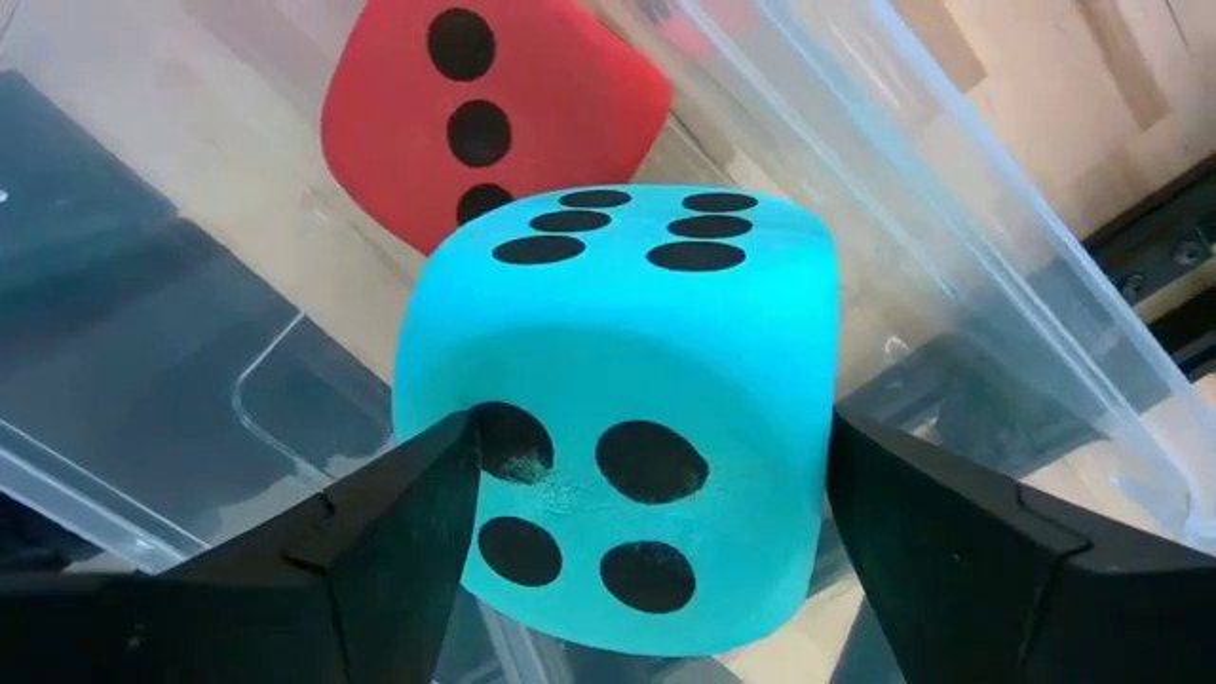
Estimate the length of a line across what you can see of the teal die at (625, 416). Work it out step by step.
Real size ≈ 7.5 cm
Edges: (394, 395), (829, 435)
Size in the image = √((829 − 394)² + (435 − 395)²) = 437 px
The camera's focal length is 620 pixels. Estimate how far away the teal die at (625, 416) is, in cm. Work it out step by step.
Depth = focal length × real size / size in the image = 620 × 7.5 / 437 = 10.6 cm
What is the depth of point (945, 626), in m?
0.074
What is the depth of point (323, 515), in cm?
6.8
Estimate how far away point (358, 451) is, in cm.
31.1
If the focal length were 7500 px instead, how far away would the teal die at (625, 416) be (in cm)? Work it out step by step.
Depth = focal length × real size / size in the image = 7500 × 7.5 / 437 = 128.7 cm
